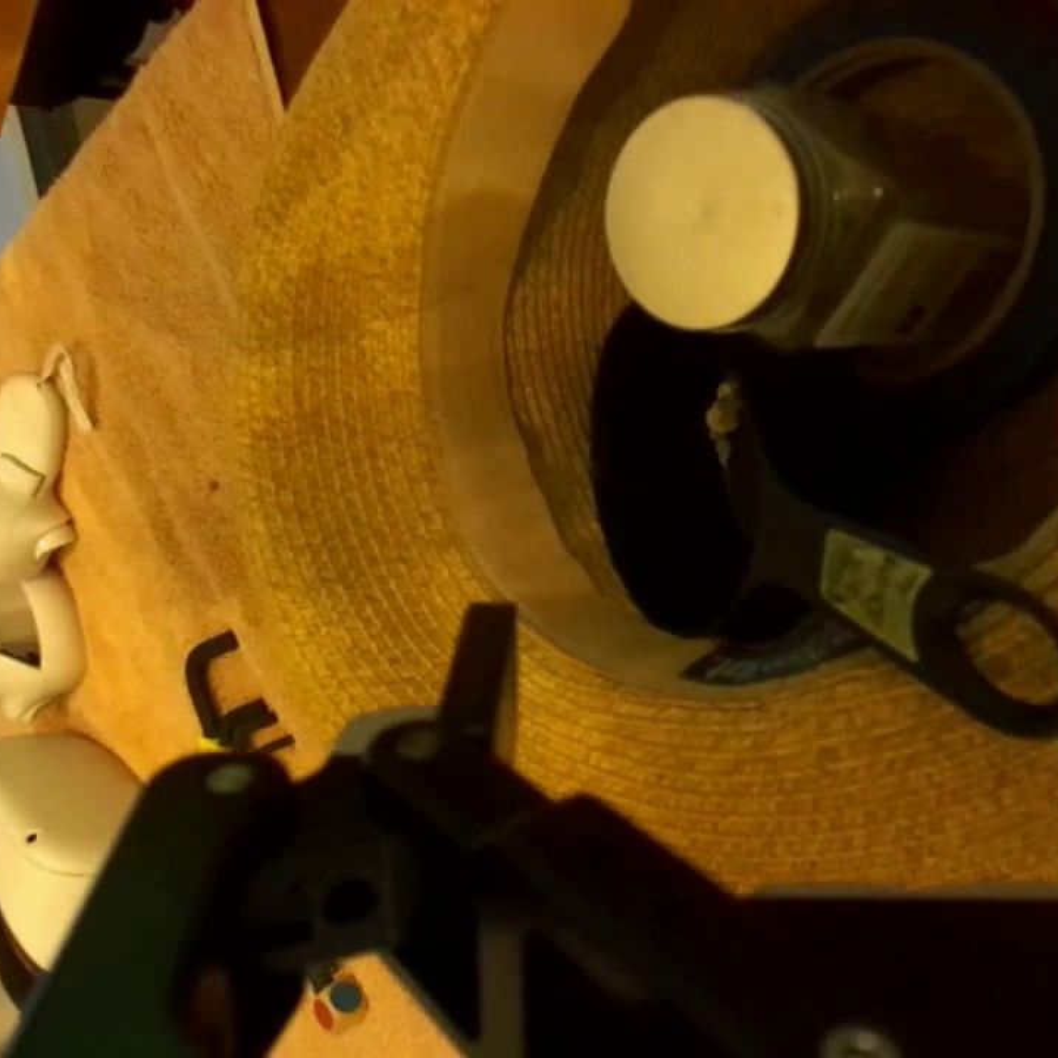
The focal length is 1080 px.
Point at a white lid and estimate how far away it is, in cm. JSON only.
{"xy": [704, 181], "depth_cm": 19.8}
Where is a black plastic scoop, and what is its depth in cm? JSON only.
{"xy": [691, 501], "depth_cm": 30.0}
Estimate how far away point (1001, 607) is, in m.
0.17
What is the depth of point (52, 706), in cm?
73.9
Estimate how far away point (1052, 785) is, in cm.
18.0
